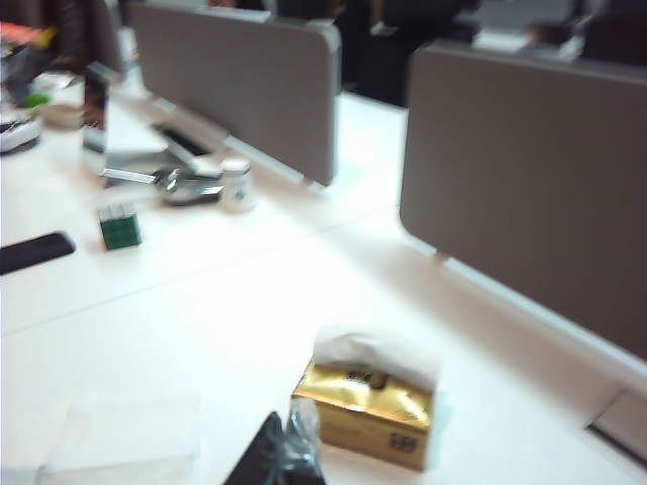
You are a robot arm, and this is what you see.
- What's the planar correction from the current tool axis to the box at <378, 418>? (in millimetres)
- 50 mm to the right; 278 mm down
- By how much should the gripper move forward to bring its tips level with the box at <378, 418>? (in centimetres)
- 21.4 cm
